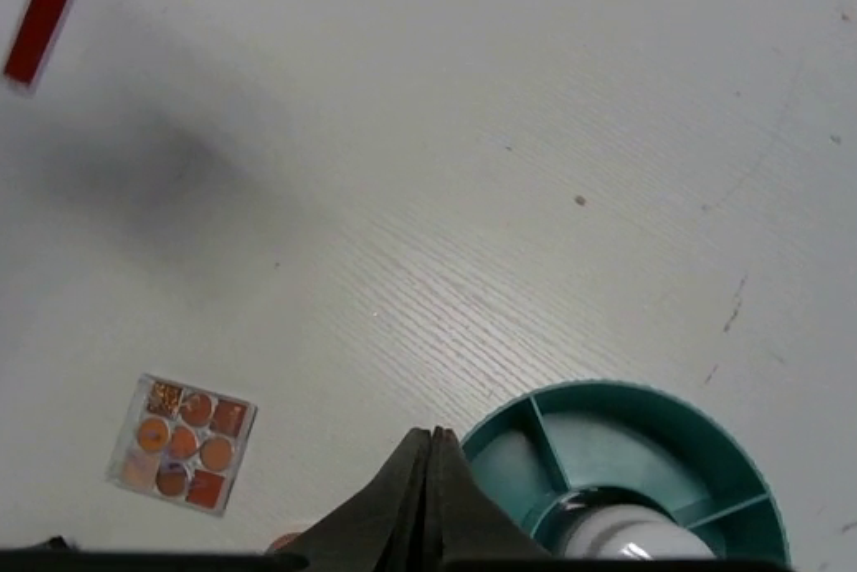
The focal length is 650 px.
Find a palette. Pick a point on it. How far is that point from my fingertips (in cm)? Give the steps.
Where the fingertips would meet: pixel (432, 445), depth ≈ 14.9 cm
Palette: pixel (182, 442), depth ≈ 37.2 cm
Forward = object depth - fingertip depth = 37.2 - 14.9 = 22.3 cm
Right of the fingertips ≈ -15.4 cm
Down from the fingertips ≈ 2.3 cm
Total distance = √(forward² + right² + down²) = √(22.3² + (-15.4)² + 2.3²) = 27.2 cm
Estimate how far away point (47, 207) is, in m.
0.411
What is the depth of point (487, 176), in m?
0.395
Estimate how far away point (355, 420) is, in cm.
37.1
